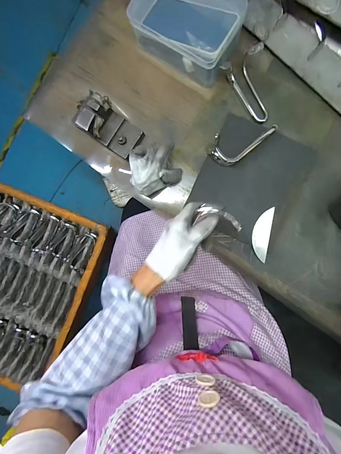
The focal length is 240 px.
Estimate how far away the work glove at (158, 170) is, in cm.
43.6
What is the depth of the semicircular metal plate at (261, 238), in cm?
44.3
